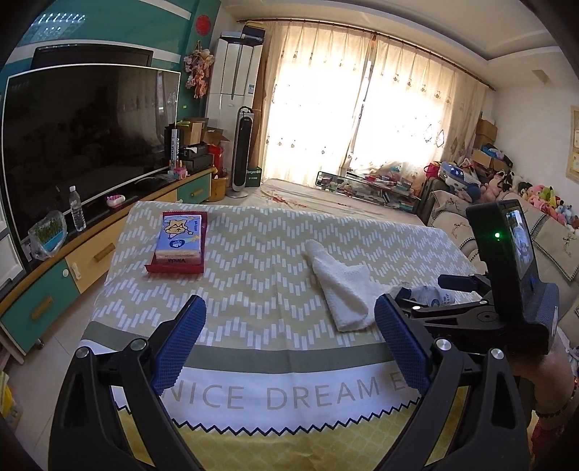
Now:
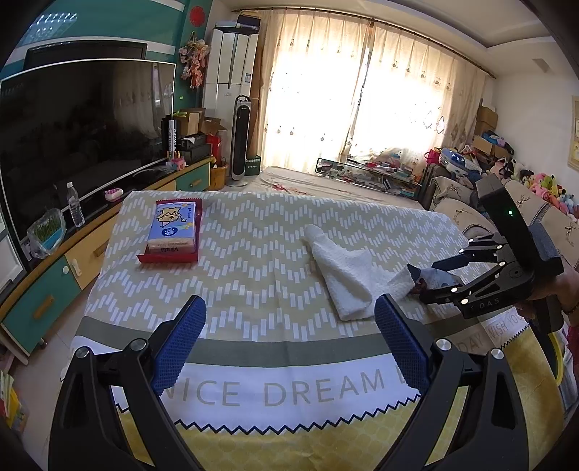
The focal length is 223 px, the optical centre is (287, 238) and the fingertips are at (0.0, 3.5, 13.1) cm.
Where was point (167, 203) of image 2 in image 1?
[173, 215]
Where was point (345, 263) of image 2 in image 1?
[344, 277]
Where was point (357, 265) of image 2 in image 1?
[355, 279]
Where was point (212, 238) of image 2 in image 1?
[217, 251]
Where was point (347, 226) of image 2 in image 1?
[346, 241]
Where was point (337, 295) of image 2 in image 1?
[335, 307]
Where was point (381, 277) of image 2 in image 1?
[378, 290]
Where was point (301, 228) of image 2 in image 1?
[302, 243]
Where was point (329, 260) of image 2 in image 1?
[328, 274]
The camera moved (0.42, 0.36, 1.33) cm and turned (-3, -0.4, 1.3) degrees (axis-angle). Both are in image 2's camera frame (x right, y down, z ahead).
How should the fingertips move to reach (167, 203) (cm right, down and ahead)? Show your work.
Same point in image 1: (173, 215)
Lens distortion: too large to triangulate
Depth ≈ 25.6 cm
Right of the camera ≈ -15.6 cm
Down from the camera ≈ -4.6 cm
Offset = (right, down, depth) - fingertips = (-15.6, -4.6, 25.6) - (0.0, 3.5, 13.1) = (-15.6, -8.1, 12.5) cm
Would the fingertips close on that exact spot? no
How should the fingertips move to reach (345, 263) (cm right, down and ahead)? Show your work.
Same point in image 1: (344, 277)
Lens distortion: small
With the camera's turn undone = (344, 277) rotated by (3, 0.4, -1.3) degrees = (346, 264)
Shift in x = 346 - 345 = 1 px, too small to triangulate
Depth ≈ 22.7 cm
Right of the camera ≈ 6.1 cm
Down from the camera ≈ 2.6 cm
Offset = (right, down, depth) - fingertips = (6.1, 2.6, 22.7) - (0.0, 3.5, 13.1) = (6.1, -0.9, 9.6) cm
Would the fingertips close on that exact spot? no
